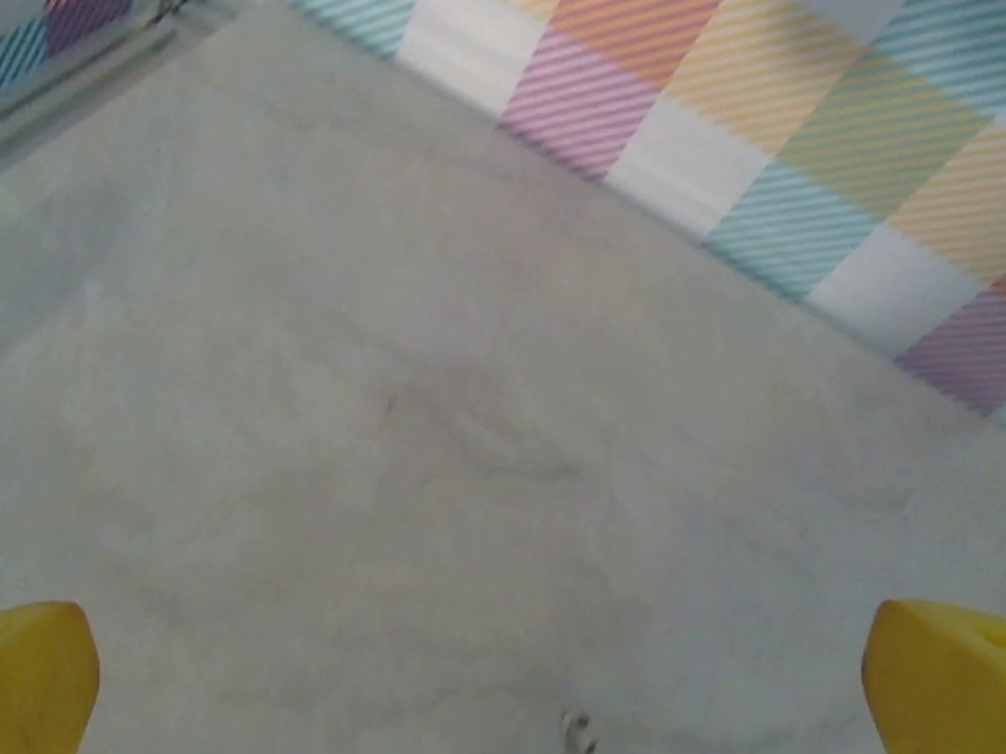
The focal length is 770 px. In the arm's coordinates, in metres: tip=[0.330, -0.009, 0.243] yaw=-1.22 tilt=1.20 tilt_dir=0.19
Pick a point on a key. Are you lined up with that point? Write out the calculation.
Key: at (577, 743)
Going straight down, the gripper lands: below the picture
Gap right in the picture ≈ 0.138 m
Gap up in the picture ≈ 0.051 m
Picture right, in the arm's axes = (cos(yaw), sin(yaw)) = (cos(-1.22), sin(-1.22)) = (0.344, -0.939)
Picture up, in the arm's axes = (-sin(yaw), cos(yaw)) = (0.939, 0.344)
Move = gap right × picture right + gap up × picture up = 0.138 × (0.344, -0.939) + 0.051 × (0.939, 0.344) = (0.095, -0.112) m
Goal = tip + move = (0.330, -0.009) + (0.095, -0.112) = (0.425, -0.121) m
Length of the move = √(0.095² + (-0.112)²) = 0.147 m
Lined up (within 0.02 m)? 0.147 ≥ 0.02, so no
